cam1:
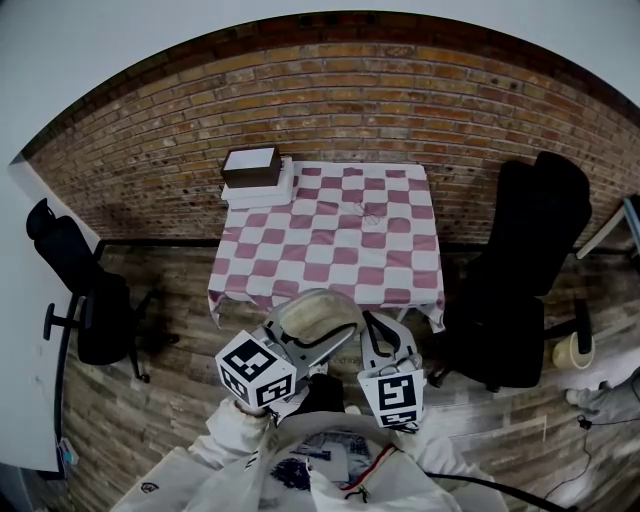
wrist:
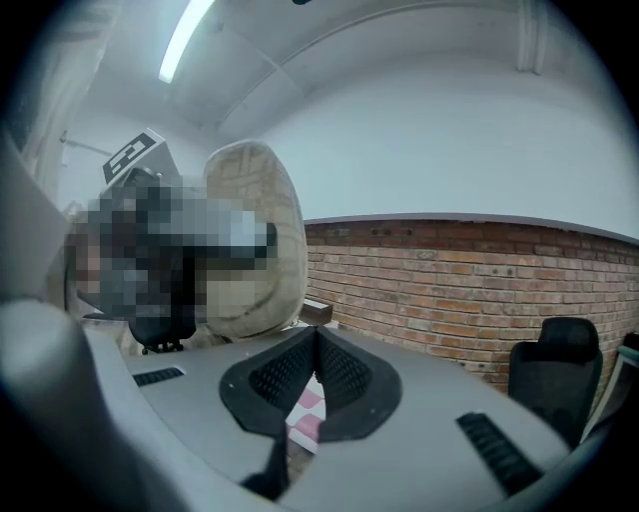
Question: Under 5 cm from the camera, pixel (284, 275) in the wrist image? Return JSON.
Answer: {"answer": false}

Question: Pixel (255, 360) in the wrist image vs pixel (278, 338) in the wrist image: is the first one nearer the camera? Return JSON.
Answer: {"answer": true}

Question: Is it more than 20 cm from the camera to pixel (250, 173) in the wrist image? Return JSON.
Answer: {"answer": false}

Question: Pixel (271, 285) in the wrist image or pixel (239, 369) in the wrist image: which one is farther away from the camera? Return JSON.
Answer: {"answer": "pixel (271, 285) in the wrist image"}

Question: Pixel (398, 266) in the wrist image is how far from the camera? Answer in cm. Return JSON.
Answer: {"answer_cm": 73.9}

